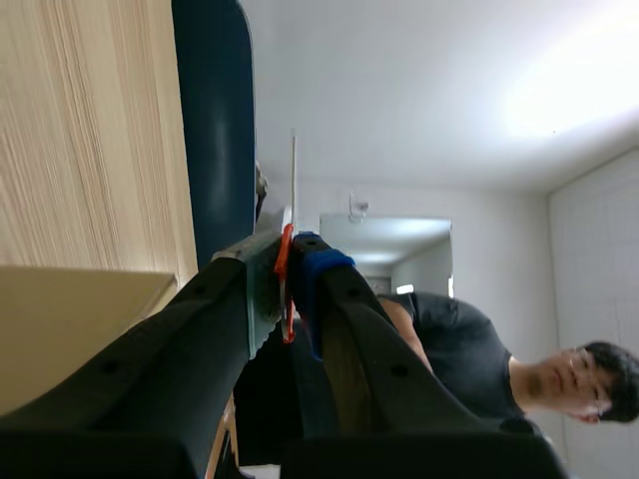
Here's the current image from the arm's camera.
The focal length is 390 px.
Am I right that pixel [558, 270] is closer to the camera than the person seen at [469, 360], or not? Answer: nope
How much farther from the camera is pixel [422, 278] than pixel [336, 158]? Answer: 0.73 m
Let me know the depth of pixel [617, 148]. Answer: 1.94 m
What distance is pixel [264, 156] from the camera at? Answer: 2.30 m
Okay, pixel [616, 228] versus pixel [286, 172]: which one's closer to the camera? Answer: pixel [616, 228]
